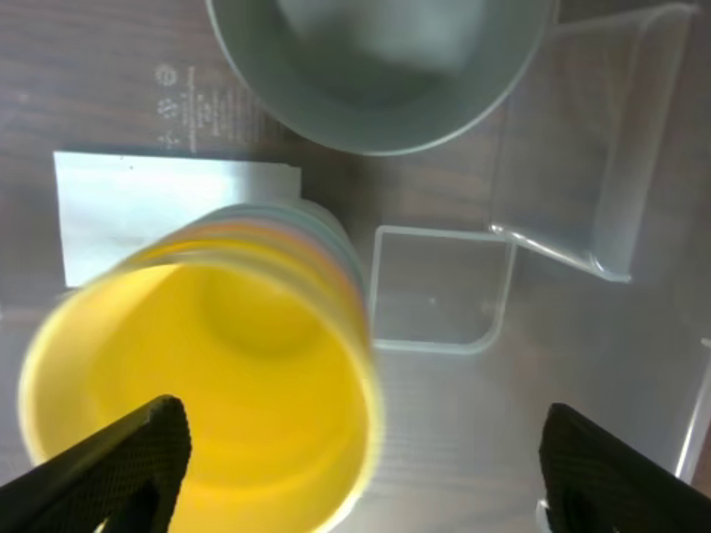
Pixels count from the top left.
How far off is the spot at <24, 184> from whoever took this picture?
The camera is 24.4 cm from the spot at <24, 184>.

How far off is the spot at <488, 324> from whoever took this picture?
The camera is 27.8 cm from the spot at <488, 324>.

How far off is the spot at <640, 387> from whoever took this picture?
The camera is 29.4 cm from the spot at <640, 387>.

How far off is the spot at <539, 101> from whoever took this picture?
The camera is 24.4 cm from the spot at <539, 101>.

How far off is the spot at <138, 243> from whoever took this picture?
The camera is 25.3 cm from the spot at <138, 243>.

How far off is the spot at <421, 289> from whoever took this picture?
The camera is 27.0 cm from the spot at <421, 289>.

